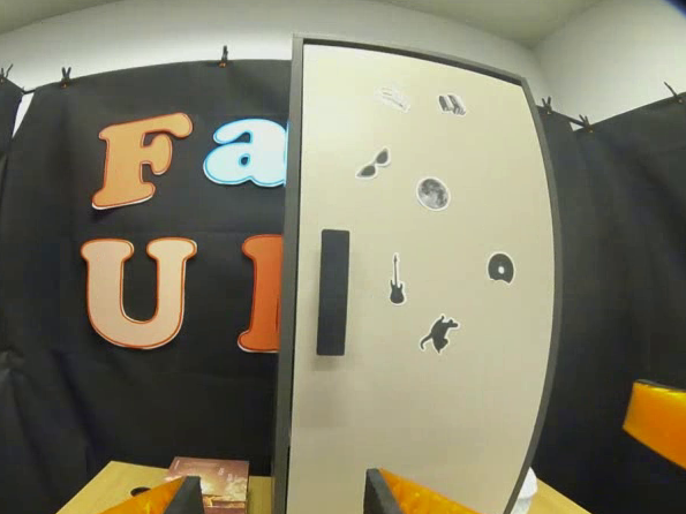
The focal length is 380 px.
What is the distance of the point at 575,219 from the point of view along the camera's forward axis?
43.74 inches

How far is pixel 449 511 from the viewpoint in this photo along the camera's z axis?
0.311ft

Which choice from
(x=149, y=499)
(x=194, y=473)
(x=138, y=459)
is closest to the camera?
(x=149, y=499)

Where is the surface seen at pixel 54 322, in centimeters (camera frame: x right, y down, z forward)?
(-78.6, 17.6, 77.2)

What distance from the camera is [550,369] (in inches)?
17.54

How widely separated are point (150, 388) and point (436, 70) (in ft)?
3.273

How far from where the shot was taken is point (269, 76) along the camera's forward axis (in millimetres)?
1036

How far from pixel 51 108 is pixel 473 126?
1210 millimetres

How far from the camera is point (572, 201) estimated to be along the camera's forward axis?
1.120 meters

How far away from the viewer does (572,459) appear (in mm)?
1000

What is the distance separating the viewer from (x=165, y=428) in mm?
782

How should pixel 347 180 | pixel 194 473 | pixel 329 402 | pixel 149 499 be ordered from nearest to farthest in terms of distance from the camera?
pixel 149 499 → pixel 329 402 → pixel 347 180 → pixel 194 473

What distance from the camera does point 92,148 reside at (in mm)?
858

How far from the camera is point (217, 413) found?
80.2 centimetres

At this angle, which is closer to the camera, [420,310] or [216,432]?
[420,310]

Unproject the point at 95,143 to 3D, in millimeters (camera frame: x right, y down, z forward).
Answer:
(-695, -417, 862)

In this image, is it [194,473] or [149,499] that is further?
[194,473]

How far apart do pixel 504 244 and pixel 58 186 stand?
1.097 metres

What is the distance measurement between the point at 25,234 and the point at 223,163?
1.996 ft

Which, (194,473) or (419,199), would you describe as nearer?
(419,199)

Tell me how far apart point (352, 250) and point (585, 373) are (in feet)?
3.763

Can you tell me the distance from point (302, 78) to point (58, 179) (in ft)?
2.737

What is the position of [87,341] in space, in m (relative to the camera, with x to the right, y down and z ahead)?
(-0.680, 0.238, 0.788)
